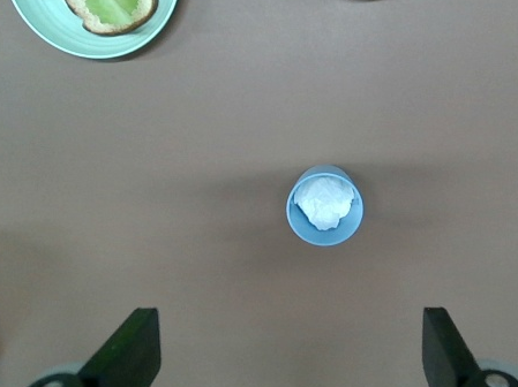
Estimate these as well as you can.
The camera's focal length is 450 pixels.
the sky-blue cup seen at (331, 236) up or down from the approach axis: down
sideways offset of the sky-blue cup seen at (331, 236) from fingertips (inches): 0.9 to the right
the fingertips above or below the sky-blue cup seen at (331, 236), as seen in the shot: below
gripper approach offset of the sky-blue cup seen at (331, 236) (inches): 13.4
